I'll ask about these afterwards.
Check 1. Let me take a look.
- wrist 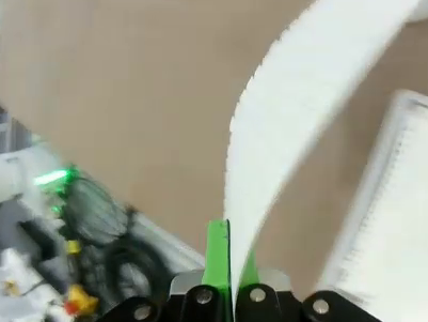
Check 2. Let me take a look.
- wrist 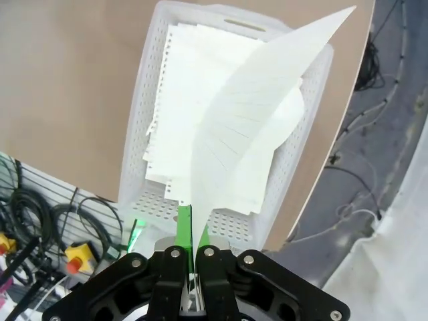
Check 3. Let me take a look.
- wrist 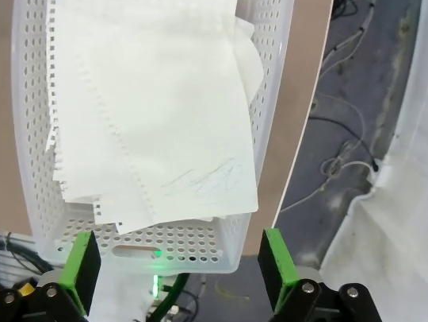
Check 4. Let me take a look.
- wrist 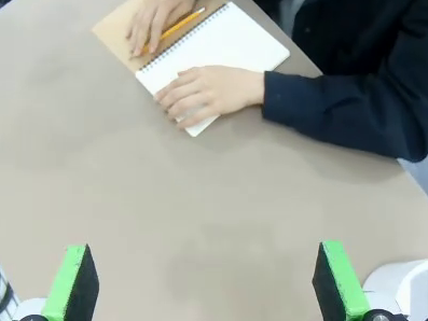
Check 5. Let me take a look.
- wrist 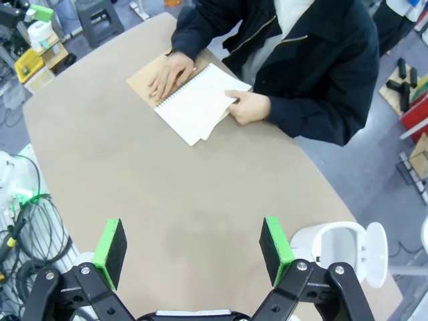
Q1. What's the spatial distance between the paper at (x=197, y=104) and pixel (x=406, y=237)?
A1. Close to 71.5 inches.

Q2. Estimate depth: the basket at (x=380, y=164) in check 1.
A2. It's 15.0 inches away.

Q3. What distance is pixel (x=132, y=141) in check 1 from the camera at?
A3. Roughly 24.0 inches.

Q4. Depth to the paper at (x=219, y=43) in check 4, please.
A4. Depth: 24.5 inches.

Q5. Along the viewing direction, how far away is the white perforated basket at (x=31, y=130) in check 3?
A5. That's 8.5 inches.

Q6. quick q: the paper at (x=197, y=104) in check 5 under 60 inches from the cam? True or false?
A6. true

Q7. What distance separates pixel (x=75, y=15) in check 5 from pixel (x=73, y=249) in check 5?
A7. Close to 94.9 inches.

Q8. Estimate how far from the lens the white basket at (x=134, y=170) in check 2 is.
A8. About 13.2 inches.

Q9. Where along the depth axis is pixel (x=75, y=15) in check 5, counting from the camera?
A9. That's 73.4 inches.

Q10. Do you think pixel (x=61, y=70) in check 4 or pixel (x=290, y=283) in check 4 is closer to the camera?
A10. Should be pixel (x=290, y=283) in check 4.

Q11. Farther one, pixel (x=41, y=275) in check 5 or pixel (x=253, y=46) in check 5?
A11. My answer is pixel (x=253, y=46) in check 5.

